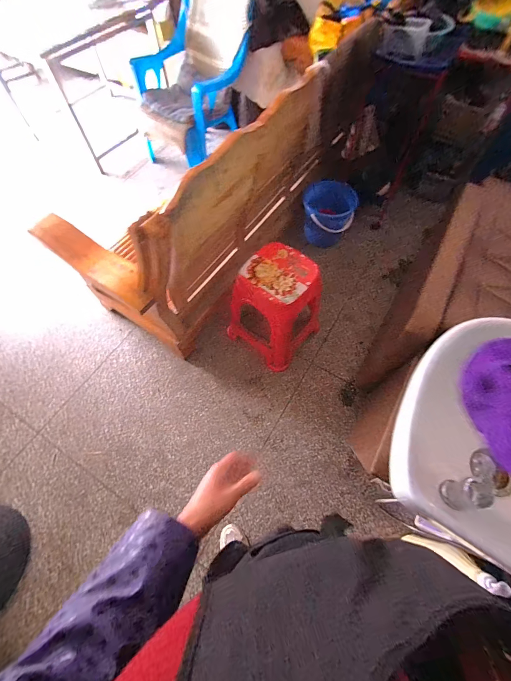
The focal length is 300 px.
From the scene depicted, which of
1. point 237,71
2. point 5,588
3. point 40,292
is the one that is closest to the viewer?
point 5,588

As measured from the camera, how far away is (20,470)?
4.097 ft

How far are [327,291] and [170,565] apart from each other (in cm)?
155.2

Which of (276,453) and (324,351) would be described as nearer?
(276,453)

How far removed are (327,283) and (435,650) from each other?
1655 mm

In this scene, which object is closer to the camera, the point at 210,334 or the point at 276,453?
the point at 276,453

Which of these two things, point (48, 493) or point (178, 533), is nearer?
point (178, 533)

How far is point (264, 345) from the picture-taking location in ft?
4.810

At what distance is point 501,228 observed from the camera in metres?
1.152

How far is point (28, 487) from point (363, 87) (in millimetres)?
2276

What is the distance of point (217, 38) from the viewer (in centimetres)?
191.5

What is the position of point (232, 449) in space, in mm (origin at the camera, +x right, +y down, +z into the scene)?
(-98, 469, 1282)

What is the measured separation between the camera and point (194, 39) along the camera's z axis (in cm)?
202.4

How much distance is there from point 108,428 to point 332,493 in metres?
1.005

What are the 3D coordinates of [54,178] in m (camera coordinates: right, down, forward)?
(-1.337, -1.078, 1.990)

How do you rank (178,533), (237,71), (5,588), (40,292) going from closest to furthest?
1. (178,533)
2. (5,588)
3. (40,292)
4. (237,71)

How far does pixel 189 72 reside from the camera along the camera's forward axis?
2016 millimetres

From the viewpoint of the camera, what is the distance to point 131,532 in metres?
0.367

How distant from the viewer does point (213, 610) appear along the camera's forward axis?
0.207 m

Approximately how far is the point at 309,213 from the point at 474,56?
997 mm

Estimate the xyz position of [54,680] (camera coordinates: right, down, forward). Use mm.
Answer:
(-162, 275, 241)

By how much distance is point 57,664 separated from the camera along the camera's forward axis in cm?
25.0

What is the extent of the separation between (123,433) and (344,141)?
6.075 ft
